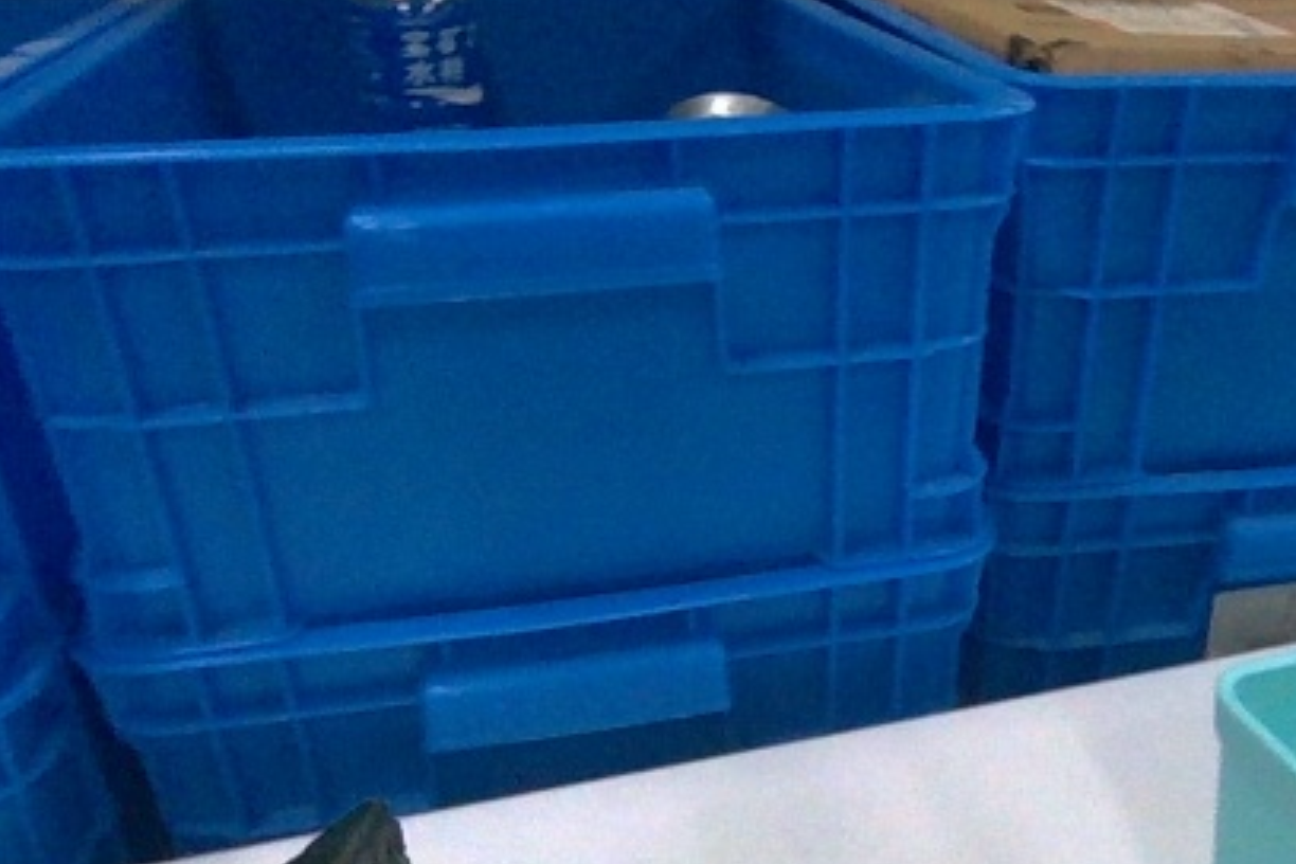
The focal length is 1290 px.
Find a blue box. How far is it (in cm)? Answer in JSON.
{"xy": [598, 344], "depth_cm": 39.7}
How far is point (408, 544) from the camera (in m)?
0.414
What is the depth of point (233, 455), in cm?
38.6
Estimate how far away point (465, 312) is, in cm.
38.1
